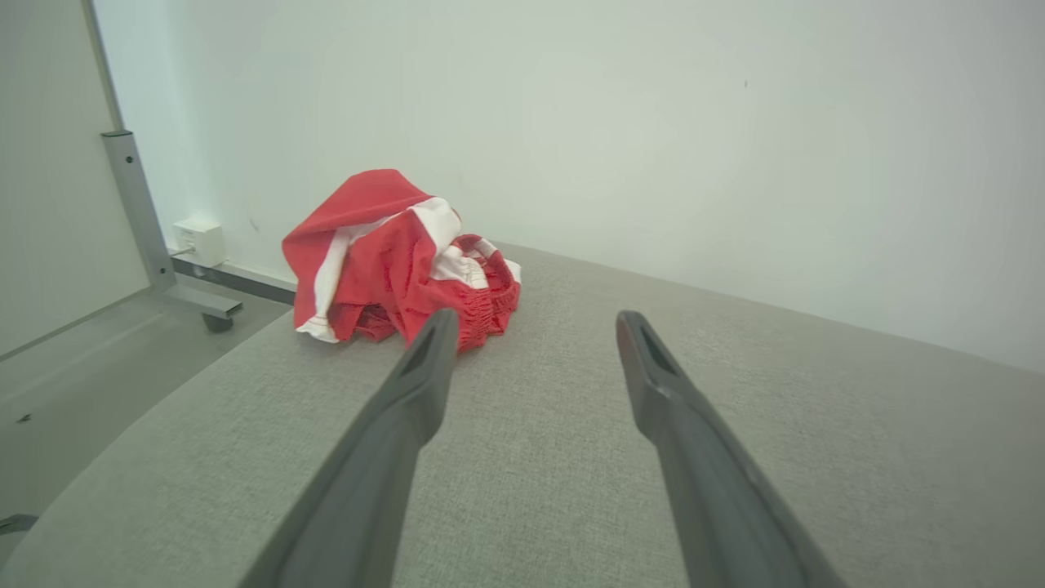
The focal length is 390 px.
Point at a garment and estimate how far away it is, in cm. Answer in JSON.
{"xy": [386, 262], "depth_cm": 27.7}
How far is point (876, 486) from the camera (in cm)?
24.2
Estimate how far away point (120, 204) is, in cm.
67.5
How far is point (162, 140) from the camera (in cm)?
74.4
